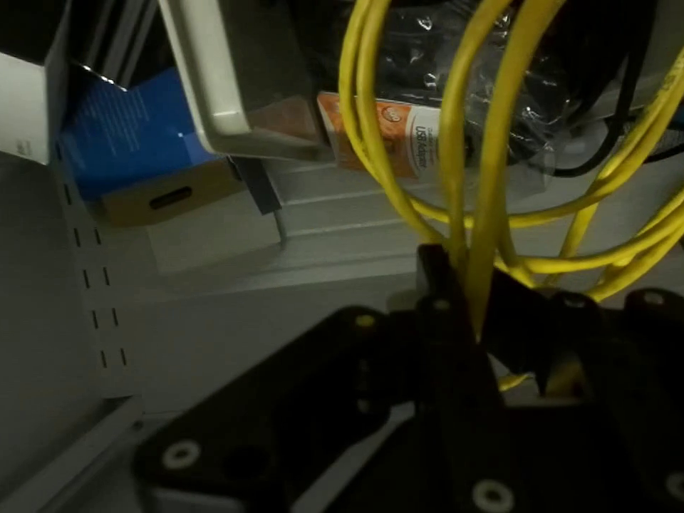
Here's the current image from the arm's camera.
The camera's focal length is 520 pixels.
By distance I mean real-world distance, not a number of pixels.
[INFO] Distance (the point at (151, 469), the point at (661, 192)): 41 cm
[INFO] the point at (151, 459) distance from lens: 8 cm
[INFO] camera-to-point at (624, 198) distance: 39 cm
